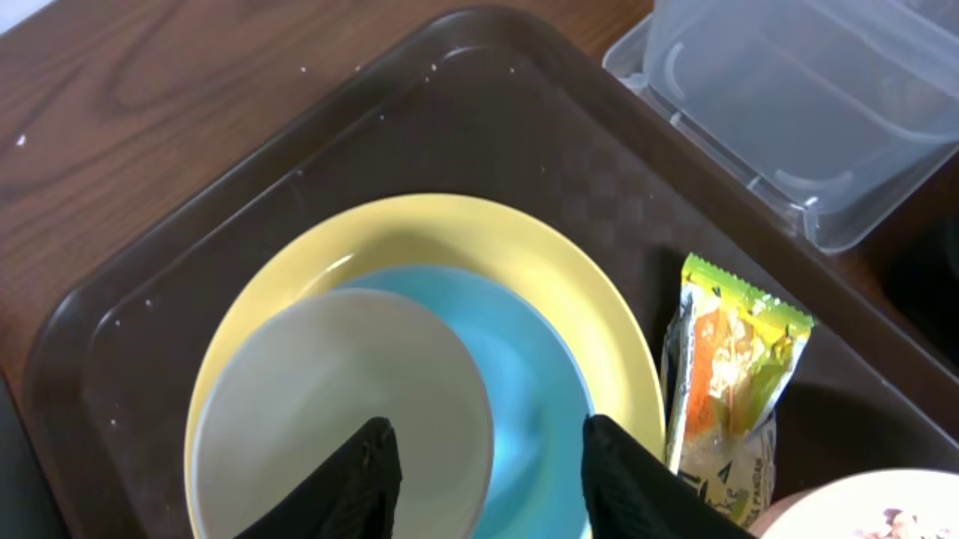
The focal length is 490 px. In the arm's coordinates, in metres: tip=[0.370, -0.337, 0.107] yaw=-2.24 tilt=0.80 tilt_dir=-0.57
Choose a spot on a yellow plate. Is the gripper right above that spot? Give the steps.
Yellow plate: at (457, 231)
Where the gripper would land: (488, 442)
Error right in the image ≈ -0.020 m
Error up in the image ≈ 0.087 m
Image right, in the arm's axes = (cos(yaw), sin(yaw)) = (cos(-2.24), sin(-2.24)) = (-0.620, -0.784)
Image up, in the arm's axes = (-sin(yaw), cos(yaw)) = (0.784, -0.620)
Move = error right × image right + error up × image up = -0.020 × (-0.620, -0.784) + 0.087 × (0.784, -0.620) = (0.081, -0.038) m
New position = tip + move = (0.370, -0.337) + (0.081, -0.038) = (0.451, -0.375) m
Length of the move = √(0.081² + (-0.038)²) = 0.089 m
Lined up (within 0.02 m)? 0.089 ≥ 0.02, so no
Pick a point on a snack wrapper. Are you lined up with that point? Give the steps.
Snack wrapper: at (737, 336)
Where the gripper would land: (488, 442)
Error right in the image ≈ 0.090 m
Error up in the image ≈ 0.039 m
Image right, in the arm's axes = (cos(yaw), sin(yaw)) = (cos(-2.24), sin(-2.24)) = (-0.620, -0.784)
Image up, in the arm's axes = (-sin(yaw), cos(yaw)) = (0.784, -0.620)
Move = error right × image right + error up × image up = 0.090 × (-0.620, -0.784) + 0.039 × (0.784, -0.620) = (-0.025, -0.095) m
New position = tip + move = (0.370, -0.337) + (-0.025, -0.095) = (0.345, -0.432) m
Length of the move = √((-0.025)² + (-0.095)²) = 0.098 m
Lined up (within 0.02 m)? 0.098 ≥ 0.02, so no
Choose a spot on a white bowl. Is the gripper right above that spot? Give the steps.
White bowl: at (354, 358)
Where the gripper would land: (488, 442)
Error right in the image ≈ -0.037 m
Error up in the image ≈ 0.021 m
Image right, in the arm's axes = (cos(yaw), sin(yaw)) = (cos(-2.24), sin(-2.24)) = (-0.620, -0.784)
Image up, in the arm's axes = (-sin(yaw), cos(yaw)) = (0.784, -0.620)
Move = error right × image right + error up × image up = -0.037 × (-0.620, -0.784) + 0.021 × (0.784, -0.620) = (0.039, 0.016) m
New position = tip + move = (0.370, -0.337) + (0.039, 0.016) = (0.409, -0.321) m
Length of the move = √(0.039² + 0.016²) = 0.042 m
Lined up (within 0.02 m)? 0.042 ≥ 0.02, so no
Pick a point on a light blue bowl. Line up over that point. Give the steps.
Light blue bowl: at (537, 391)
Where the gripper would land: (488, 442)
Error right in the image ≈ 0.012 m
Error up in the image ≈ 0.017 m
Image right, in the arm's axes = (cos(yaw), sin(yaw)) = (cos(-2.24), sin(-2.24)) = (-0.620, -0.784)
Image up, in the arm's axes = (-sin(yaw), cos(yaw)) = (0.784, -0.620)
Move = error right × image right + error up × image up = 0.012 × (-0.620, -0.784) + 0.017 × (0.784, -0.620) = (0.006, -0.020) m
New position = tip + move = (0.370, -0.337) + (0.006, -0.020) = (0.376, -0.357) m
Length of the move = √(0.006² + (-0.020)²) = 0.021 m
Lined up before moving (within 0.02 m)? 0.021 ≥ 0.02, so no
